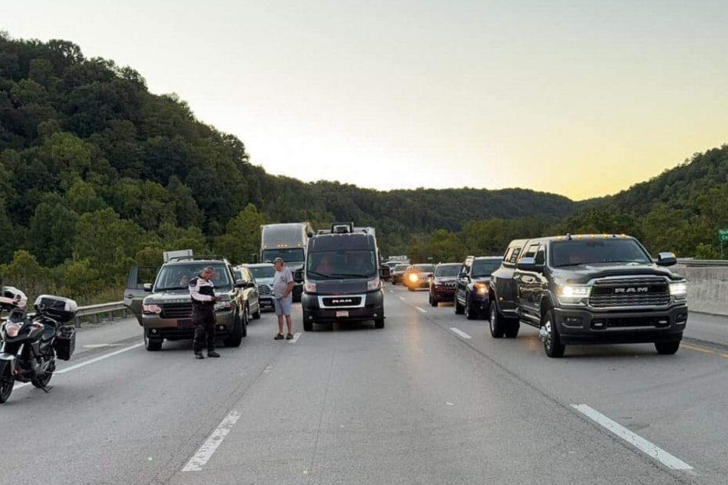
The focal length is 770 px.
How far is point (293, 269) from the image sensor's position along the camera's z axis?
36976 mm

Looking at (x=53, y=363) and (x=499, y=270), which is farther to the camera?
(x=499, y=270)

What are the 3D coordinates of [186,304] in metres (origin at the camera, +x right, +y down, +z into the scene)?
(-3.52, 1.23, 15.21)

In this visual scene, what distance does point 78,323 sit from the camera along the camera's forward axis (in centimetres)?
2283

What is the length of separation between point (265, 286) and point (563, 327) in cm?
1842

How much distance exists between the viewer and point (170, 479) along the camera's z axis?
5.94m

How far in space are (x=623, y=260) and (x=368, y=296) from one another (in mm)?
7773

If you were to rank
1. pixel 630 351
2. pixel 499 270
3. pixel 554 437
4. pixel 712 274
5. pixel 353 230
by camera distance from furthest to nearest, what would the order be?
pixel 712 274 > pixel 353 230 > pixel 499 270 > pixel 630 351 > pixel 554 437

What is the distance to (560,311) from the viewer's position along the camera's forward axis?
1217 cm

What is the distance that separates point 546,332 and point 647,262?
86.8 inches

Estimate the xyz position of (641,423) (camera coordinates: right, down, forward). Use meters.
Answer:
(2.74, 1.78, 7.57)

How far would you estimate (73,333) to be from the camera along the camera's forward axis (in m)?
11.0

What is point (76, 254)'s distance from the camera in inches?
3086

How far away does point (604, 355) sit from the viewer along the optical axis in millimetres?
13019

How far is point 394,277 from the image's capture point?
6705cm

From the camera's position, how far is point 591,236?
46.1 ft

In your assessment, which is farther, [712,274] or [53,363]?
[712,274]

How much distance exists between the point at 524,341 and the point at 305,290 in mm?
6425

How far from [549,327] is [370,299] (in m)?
7.65

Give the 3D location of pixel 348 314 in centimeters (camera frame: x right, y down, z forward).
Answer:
(-39, 184, 1953)

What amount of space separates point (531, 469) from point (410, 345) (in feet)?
31.9

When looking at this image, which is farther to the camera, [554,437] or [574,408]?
[574,408]

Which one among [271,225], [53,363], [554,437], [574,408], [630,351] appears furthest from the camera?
[271,225]
